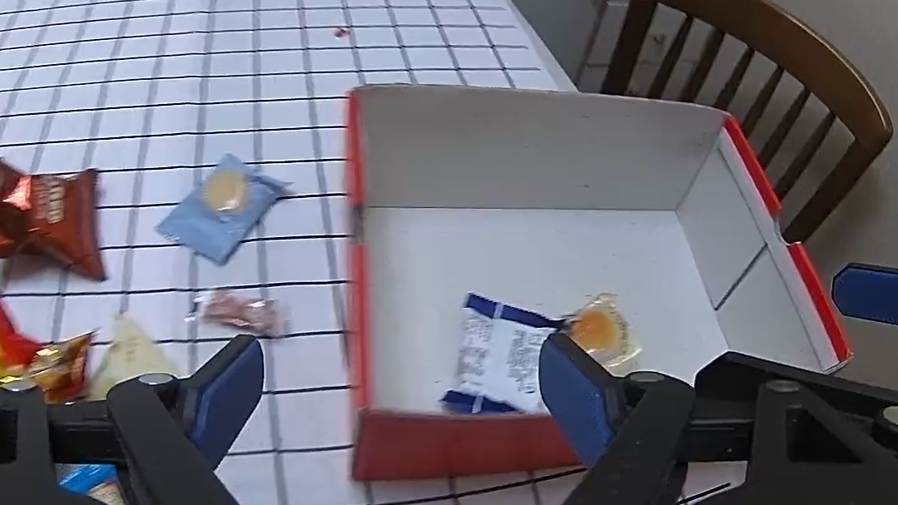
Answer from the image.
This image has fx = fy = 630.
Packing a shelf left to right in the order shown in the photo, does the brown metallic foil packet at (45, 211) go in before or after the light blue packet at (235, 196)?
before

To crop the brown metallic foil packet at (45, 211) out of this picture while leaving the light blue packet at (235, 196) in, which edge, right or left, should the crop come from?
left

